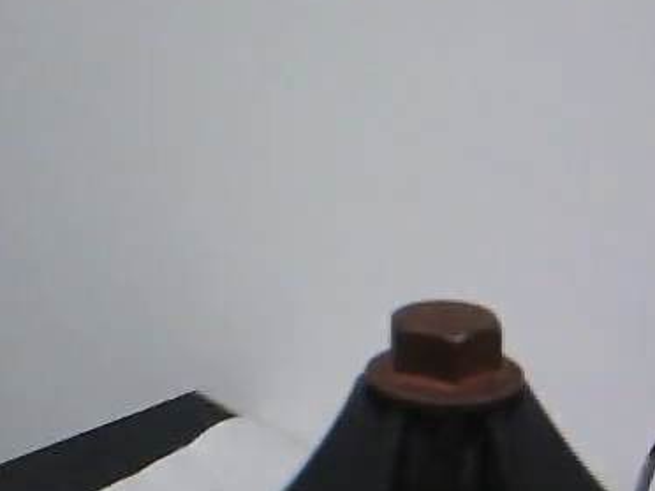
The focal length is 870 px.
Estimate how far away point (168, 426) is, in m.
0.755
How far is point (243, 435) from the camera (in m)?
0.767
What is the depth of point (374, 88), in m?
0.691
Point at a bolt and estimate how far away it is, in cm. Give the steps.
Position in the image: (442, 340)
Opposite edges: (391, 342), (500, 342)
Apparent size = 500 - 391 = 109 px
Actual size ≈ 1.3 cm
Depth = focal length · actual size / apparent size = 870 · 1.3 / 109 = 10.4 cm
